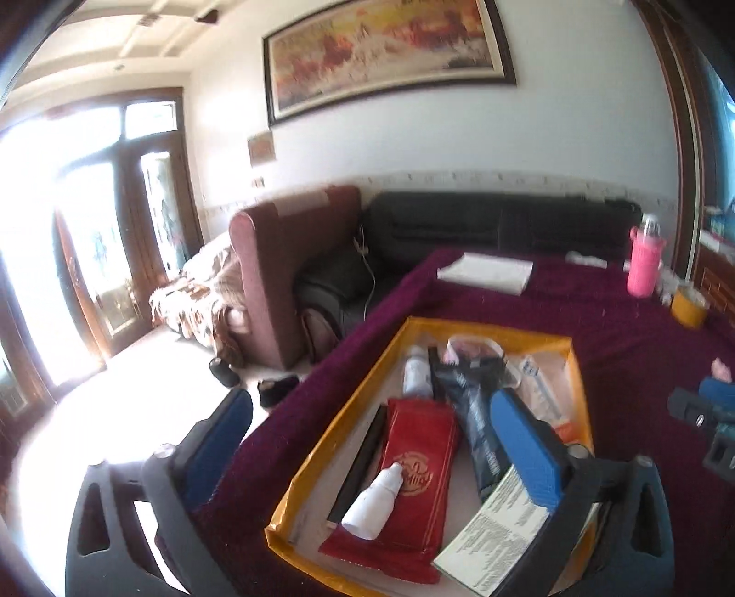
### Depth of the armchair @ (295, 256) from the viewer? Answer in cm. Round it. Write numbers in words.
One hundred thirty-six centimetres

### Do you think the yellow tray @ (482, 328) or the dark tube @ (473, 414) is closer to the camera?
The dark tube

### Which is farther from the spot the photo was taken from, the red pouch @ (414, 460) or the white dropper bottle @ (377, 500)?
The red pouch

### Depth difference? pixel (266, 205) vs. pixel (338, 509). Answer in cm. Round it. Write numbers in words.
One hundred centimetres

